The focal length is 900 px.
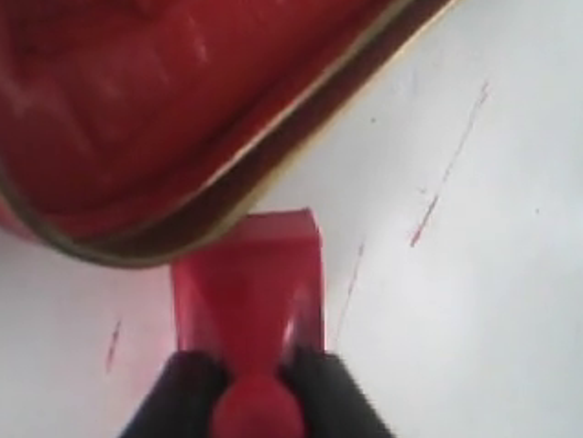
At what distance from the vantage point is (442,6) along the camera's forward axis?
14.4 cm

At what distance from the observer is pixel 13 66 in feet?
0.327

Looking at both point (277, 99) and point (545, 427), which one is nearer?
point (277, 99)

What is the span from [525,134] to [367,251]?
0.064m

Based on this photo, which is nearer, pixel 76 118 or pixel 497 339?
pixel 76 118

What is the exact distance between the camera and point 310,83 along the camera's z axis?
13.5cm

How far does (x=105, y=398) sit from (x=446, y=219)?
0.094 meters

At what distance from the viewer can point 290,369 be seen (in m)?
0.110

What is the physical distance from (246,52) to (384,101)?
54 mm

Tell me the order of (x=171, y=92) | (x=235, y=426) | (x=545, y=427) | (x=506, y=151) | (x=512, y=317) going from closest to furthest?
(x=235, y=426)
(x=171, y=92)
(x=506, y=151)
(x=512, y=317)
(x=545, y=427)

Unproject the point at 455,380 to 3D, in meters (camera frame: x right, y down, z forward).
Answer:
(0.039, 0.038, 0.221)

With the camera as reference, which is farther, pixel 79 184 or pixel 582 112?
pixel 582 112

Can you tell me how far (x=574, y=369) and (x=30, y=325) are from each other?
20.1cm

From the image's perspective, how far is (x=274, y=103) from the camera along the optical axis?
13.1cm

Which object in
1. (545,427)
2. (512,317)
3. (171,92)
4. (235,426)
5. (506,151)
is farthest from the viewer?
(545,427)

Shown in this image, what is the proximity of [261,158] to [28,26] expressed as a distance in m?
0.037

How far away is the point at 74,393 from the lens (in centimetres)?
13.0

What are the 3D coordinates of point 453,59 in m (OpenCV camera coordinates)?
(0.034, -0.033, 0.189)

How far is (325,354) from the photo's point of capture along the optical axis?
0.115 meters

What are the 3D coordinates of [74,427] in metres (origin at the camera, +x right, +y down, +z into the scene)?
(-0.032, 0.030, 0.132)

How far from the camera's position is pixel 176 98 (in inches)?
4.65

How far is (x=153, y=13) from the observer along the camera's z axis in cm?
11.3

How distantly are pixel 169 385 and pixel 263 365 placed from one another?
1.2 cm
